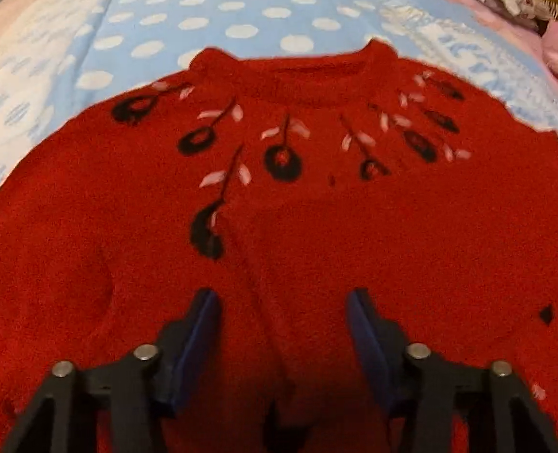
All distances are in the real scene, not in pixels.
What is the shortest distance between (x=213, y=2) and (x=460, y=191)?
32.8 centimetres

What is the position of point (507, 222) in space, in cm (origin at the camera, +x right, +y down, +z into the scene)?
(14.6, -0.2, 14.7)

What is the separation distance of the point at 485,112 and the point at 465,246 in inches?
6.22

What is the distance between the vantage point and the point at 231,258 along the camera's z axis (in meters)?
0.13

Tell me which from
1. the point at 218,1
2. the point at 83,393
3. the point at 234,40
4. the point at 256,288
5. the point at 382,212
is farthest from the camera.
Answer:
the point at 218,1

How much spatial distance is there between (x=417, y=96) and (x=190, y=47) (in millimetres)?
196

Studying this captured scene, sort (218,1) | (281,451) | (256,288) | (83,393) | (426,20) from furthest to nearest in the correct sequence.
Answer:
(426,20)
(218,1)
(256,288)
(281,451)
(83,393)

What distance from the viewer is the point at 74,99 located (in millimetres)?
177

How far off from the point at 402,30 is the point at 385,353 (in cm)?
36.5

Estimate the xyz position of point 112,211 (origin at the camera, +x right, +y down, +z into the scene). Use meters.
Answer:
(-0.082, -0.007, 0.130)

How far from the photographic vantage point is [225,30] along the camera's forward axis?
0.23m

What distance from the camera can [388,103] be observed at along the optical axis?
19.2cm

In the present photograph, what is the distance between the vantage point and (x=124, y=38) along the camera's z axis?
223mm

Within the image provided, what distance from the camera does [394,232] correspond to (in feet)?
0.45

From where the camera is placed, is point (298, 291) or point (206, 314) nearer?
point (206, 314)

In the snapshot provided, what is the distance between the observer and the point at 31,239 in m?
0.11

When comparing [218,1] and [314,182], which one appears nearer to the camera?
[314,182]

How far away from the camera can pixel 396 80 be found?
20.6 centimetres

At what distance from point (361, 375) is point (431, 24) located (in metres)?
0.45

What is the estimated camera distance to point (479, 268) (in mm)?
130

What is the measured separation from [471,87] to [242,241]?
26.8 centimetres

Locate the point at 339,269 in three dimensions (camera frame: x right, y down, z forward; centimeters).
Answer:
(2.6, 1.9, 12.6)

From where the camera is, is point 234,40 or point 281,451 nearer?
point 281,451
